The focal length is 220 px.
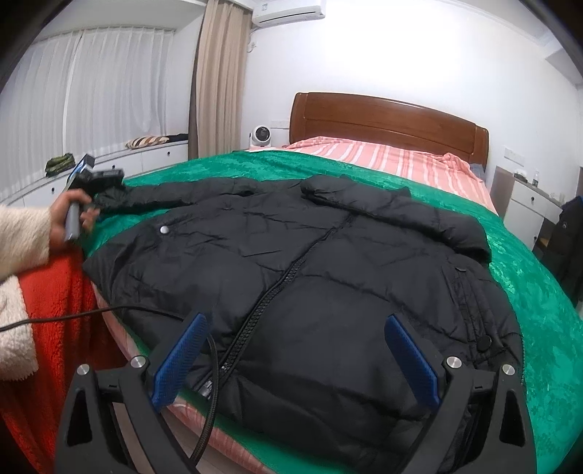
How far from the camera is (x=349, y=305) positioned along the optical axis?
0.532 ft

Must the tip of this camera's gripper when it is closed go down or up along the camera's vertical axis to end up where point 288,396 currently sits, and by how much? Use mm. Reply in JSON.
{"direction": "down", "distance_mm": 53}

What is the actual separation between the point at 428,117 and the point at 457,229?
168.1cm

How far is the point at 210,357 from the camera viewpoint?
0.465 feet

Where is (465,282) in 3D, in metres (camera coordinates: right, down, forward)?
(0.190, 0.038, 0.190)

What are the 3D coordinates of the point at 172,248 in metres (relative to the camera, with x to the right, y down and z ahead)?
(-0.135, 0.001, 0.231)

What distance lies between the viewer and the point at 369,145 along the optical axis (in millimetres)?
1526

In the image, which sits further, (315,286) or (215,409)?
(315,286)

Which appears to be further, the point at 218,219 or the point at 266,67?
the point at 266,67

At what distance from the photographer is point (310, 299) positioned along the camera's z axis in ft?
0.555

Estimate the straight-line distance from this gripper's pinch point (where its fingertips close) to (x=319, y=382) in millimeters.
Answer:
48

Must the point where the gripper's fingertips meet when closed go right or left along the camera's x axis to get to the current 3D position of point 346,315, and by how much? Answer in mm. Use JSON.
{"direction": "right", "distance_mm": 38}

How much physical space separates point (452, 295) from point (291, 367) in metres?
0.169

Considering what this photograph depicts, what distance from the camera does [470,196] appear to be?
38.99 inches

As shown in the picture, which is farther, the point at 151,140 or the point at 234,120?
the point at 234,120

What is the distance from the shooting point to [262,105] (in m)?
2.035

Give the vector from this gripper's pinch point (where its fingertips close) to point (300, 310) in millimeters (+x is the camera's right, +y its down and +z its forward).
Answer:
(6, 10, 33)

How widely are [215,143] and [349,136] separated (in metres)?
1.324

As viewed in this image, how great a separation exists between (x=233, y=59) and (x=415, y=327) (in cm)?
263.5

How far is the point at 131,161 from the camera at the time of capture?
5.093 ft

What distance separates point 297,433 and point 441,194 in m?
1.022

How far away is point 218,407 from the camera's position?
0.116 metres

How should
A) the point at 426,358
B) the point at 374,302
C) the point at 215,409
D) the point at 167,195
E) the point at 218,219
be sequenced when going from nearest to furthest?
the point at 426,358 < the point at 215,409 < the point at 374,302 < the point at 218,219 < the point at 167,195

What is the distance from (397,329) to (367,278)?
97mm

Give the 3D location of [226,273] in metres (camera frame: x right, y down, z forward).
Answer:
(-0.058, 0.024, 0.196)

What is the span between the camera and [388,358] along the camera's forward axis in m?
0.125

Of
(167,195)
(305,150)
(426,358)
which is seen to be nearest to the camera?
(426,358)
